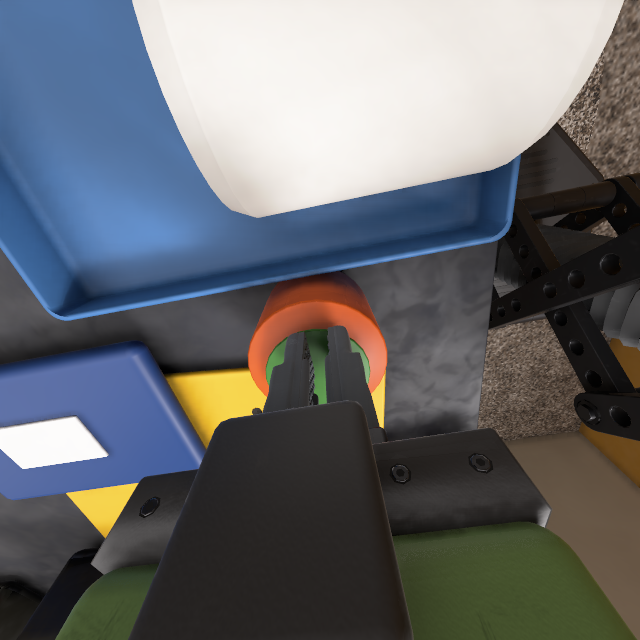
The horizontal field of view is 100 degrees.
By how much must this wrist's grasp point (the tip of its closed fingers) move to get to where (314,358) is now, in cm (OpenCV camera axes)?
(-0.4, 0.6, 0.6)

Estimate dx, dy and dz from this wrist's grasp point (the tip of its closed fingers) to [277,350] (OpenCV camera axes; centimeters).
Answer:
(-2.6, 0.1, 0.5)

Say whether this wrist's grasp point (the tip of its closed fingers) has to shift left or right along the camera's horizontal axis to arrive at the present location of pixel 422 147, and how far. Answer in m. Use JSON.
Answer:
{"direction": "right", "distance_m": 0.041}

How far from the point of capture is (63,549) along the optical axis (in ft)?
1.462

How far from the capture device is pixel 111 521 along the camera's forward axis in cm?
38.3

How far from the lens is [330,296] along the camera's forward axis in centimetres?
16.8

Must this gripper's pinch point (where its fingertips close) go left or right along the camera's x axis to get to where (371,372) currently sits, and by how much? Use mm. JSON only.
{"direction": "right", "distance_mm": 35}

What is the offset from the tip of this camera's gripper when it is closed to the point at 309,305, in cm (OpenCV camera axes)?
(-0.7, -2.6, 0.4)

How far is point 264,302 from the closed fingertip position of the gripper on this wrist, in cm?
11.0

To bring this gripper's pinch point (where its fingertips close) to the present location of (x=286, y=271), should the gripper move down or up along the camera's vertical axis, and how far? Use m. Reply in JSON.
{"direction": "up", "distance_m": 0.053}

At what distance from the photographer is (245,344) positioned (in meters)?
0.268

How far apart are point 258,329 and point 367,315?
0.230 ft

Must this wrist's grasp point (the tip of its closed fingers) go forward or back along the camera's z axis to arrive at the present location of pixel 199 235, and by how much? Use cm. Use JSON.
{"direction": "forward", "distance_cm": 5.5}

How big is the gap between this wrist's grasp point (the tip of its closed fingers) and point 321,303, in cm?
2.8

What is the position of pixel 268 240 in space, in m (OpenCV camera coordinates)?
(-0.041, -0.064, 0.215)

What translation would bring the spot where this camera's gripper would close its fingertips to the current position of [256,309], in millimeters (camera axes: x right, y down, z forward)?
(-60, -27, 94)

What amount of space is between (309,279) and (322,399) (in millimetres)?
86

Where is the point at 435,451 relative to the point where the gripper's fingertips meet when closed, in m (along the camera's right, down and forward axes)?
(0.027, 0.014, -0.094)

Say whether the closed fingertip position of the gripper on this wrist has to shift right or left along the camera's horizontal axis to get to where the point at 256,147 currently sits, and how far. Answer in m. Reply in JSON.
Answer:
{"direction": "left", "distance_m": 0.024}
